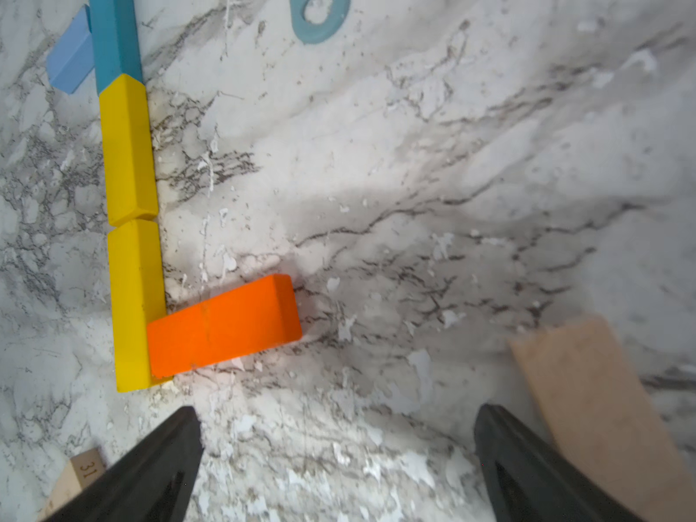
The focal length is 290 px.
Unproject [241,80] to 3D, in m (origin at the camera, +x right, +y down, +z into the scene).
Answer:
(-0.060, -0.095, 0.160)

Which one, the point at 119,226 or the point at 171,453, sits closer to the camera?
the point at 171,453

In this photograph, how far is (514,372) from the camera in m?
0.10

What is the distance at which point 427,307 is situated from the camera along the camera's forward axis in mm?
115

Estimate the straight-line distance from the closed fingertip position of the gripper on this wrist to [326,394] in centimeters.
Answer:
3.3

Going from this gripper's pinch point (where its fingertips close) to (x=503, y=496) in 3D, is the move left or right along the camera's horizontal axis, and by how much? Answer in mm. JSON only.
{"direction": "right", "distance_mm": 50}

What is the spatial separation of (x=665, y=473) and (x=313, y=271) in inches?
4.82

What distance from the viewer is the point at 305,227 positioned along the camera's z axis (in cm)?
13.8

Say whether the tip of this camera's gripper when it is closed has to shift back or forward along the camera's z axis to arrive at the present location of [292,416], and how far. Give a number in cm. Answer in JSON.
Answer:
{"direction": "forward", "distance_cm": 3.8}

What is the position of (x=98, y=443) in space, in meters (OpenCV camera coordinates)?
(-0.167, 0.113, 0.186)

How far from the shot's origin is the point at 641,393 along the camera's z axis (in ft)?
0.28

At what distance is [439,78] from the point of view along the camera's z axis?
0.12m

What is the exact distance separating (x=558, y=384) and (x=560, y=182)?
0.199 ft

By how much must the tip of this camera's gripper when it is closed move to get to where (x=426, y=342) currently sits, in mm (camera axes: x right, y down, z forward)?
(35, -21, 19)

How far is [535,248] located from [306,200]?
0.09 metres

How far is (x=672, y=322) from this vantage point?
90 mm

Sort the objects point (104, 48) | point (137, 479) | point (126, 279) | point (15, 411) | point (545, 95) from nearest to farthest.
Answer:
point (137, 479), point (545, 95), point (126, 279), point (104, 48), point (15, 411)

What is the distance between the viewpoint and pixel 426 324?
115mm

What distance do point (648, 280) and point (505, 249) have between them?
0.04 meters

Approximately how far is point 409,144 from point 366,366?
8.8cm

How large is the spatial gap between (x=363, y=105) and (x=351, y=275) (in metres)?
0.07

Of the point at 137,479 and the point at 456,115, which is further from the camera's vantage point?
the point at 456,115

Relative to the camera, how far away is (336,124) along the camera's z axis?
13.5 centimetres

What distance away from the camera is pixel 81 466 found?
0.18 metres

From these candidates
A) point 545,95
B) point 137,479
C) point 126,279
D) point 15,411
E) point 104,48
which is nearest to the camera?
point 137,479

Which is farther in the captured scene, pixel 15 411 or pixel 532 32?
pixel 15 411

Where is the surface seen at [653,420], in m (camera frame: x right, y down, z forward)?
(0.083, 0.040, 0.084)
